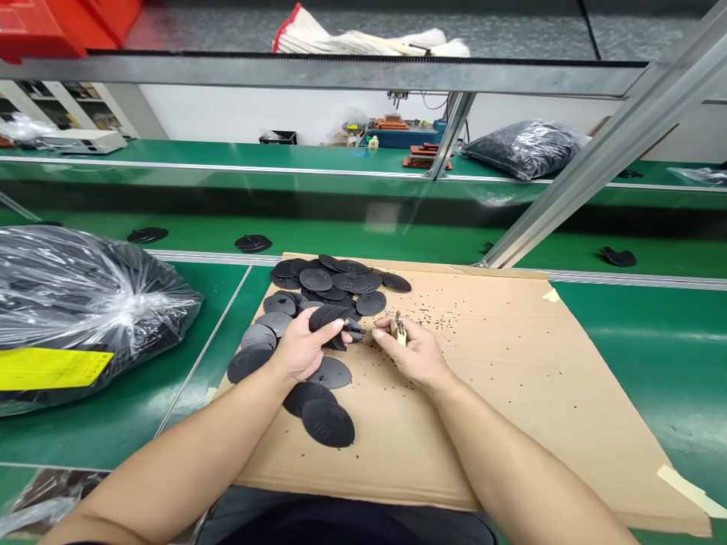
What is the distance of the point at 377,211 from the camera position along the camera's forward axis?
1567 mm

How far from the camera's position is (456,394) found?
0.917 ft

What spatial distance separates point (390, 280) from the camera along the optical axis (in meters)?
0.47

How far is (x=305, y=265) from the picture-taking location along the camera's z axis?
47.9 cm

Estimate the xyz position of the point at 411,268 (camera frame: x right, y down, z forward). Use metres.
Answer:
(0.101, -0.013, 0.519)

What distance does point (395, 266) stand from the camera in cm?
52.1

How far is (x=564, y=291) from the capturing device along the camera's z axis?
50.0cm

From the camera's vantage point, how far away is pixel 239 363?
0.33 metres

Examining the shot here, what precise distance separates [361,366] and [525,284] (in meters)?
0.40

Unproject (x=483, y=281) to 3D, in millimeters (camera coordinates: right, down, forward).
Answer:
(241, 24, 508)

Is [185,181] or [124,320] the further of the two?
[185,181]

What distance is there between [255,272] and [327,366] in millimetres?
285

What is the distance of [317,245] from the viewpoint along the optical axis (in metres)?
1.07

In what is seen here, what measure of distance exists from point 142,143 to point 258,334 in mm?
2940

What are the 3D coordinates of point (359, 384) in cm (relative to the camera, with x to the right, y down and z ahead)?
(-0.7, 20.7, 33.5)

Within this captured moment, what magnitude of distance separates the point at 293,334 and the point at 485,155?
1.21 m

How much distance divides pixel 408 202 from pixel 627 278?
49.17 inches

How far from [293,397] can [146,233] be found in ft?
2.00

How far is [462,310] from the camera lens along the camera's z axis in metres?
0.45
